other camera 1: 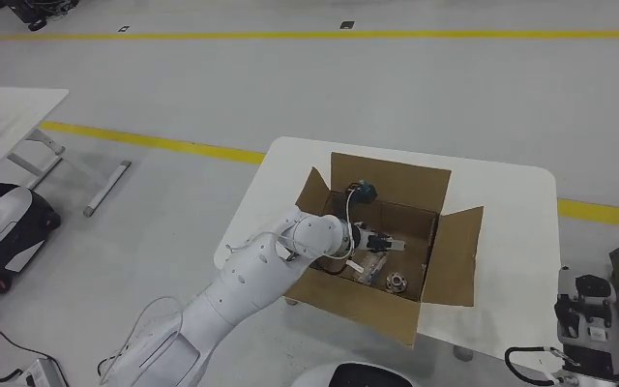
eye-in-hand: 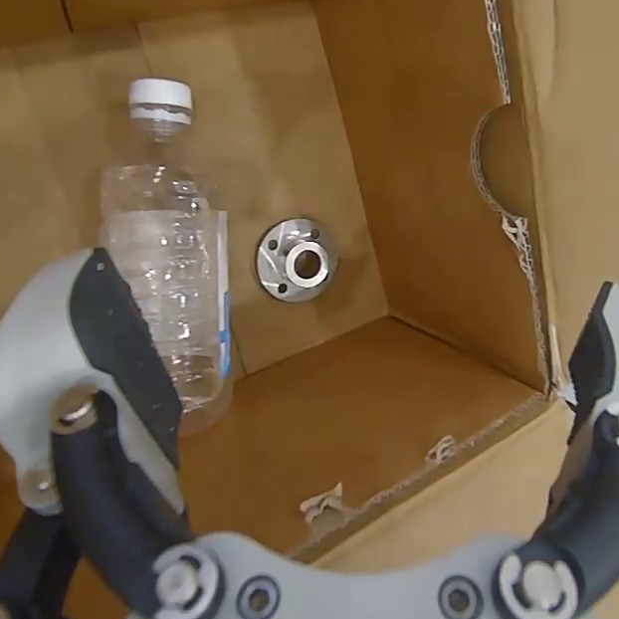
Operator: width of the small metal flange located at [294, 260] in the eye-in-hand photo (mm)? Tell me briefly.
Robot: Around 51 mm, I'd say.
